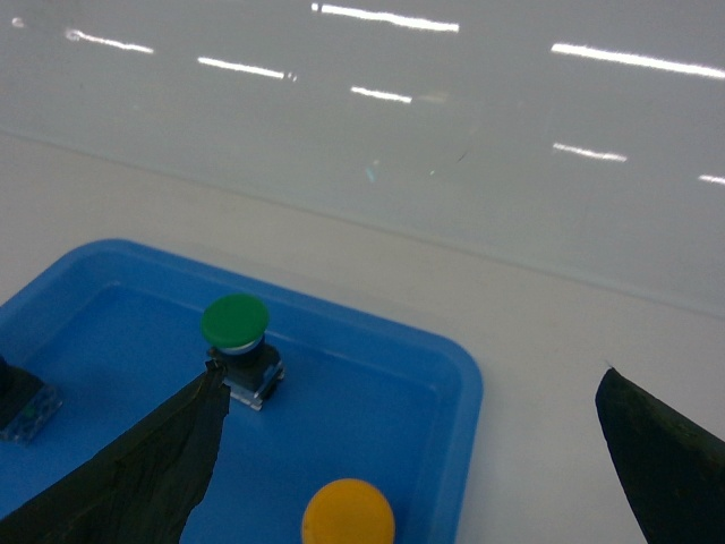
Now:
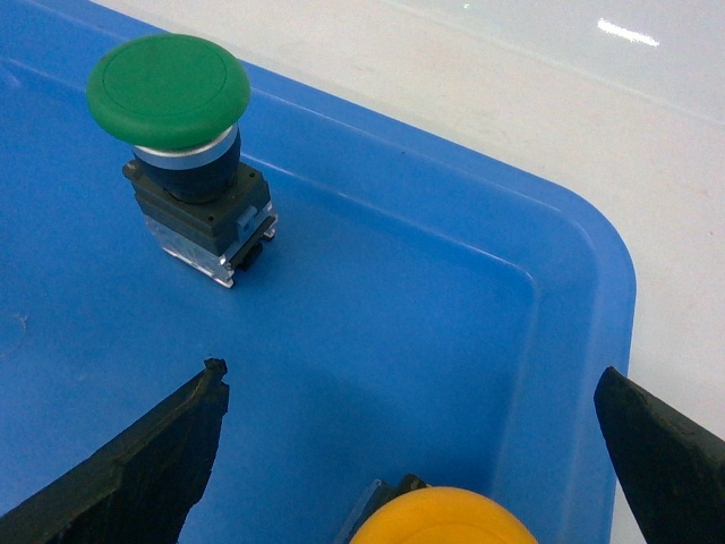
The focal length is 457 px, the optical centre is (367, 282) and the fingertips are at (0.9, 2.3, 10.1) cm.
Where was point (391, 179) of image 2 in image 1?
[349, 340]
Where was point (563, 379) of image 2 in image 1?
[444, 445]
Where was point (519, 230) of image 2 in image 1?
[422, 363]
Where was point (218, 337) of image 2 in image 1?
[252, 438]
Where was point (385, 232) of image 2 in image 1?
[349, 370]
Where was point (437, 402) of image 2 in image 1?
[379, 467]
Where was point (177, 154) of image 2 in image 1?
[236, 348]
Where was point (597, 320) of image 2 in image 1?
[460, 410]
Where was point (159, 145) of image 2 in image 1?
[229, 346]
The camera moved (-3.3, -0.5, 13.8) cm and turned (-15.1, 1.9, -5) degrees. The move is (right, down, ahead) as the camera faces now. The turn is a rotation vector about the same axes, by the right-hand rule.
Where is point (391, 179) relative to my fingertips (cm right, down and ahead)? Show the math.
Match in image 1: (349, 340)
Lens distortion: small
With the camera's turn undone = (349, 340) rotated by (15.1, -1.9, 5) degrees = (334, 217)
Parallax in x = 334 - 391 = -57 px
Pixels from centre = 334 - 367 = -33 px
Depth = (focal length * move right - pixels from centre * move ahead) / parallax = (457 * (-3.3) - (-33) * 13.8) / (-57) = (-1508.1 - (-455.4)) / (-57) = -1052.7 / (-57) = 18.5 cm
Right of the camera = (x - centre x) * depth / focal length = (391 - 367) * 18.5 / 457 = 1.0 cm
Down from the camera = (y - centre y) * depth / focal length = (179 - 282) * 18.5 / 457 = -4.2 cm
From the fingertips = (right, down, depth) - fingertips = (1.0, -4.2, 18.5) - (0.9, 2.3, 10.1) = (0.1, -6.5, 8.4) cm
Between the fingers? no
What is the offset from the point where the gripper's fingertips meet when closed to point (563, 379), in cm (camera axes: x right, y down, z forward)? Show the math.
Match in image 1: (444, 445)
Lens distortion: small
With the camera's turn undone = (444, 445) rotated by (15.1, -1.9, 5) degrees = (416, 323)
Parallax in x = 416 - 563 = -147 px
Pixels from centre = 416 - 367 = 49 px
Depth = (focal length * move right - pixels from centre * move ahead) / parallax = (457 * (-3.3) - 49 * 13.8) / (-147) = (-1508.1 - 676.2) / (-147) = -2184.3 / (-147) = 14.9 cm
Right of the camera = (x - centre x) * depth / focal length = (563 - 367) * 14.9 / 457 = 6.4 cm
Down from the camera = (y - centre y) * depth / focal length = (379 - 282) * 14.9 / 457 = 3.2 cm
From the fingertips = (right, down, depth) - fingertips = (6.4, 3.2, 14.9) - (0.9, 2.3, 10.1) = (5.5, 0.9, 4.8) cm
Between the fingers? no
